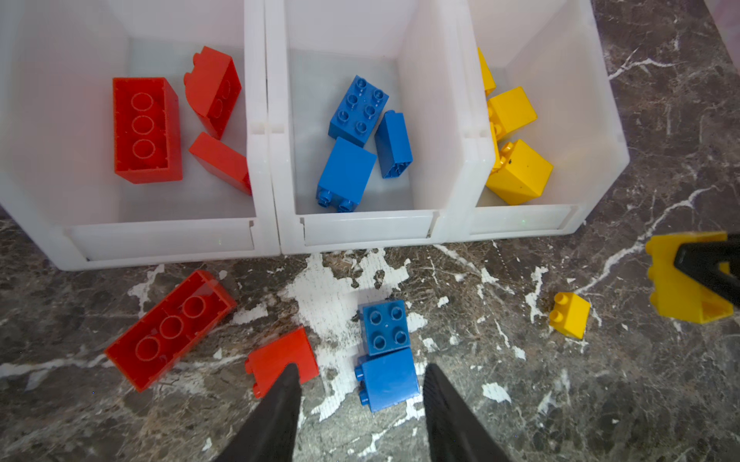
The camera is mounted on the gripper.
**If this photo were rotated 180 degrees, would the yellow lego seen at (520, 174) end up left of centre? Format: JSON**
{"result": "yes"}

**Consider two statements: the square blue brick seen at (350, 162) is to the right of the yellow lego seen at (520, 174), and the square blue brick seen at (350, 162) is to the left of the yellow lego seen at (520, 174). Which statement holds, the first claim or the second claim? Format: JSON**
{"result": "the second claim"}

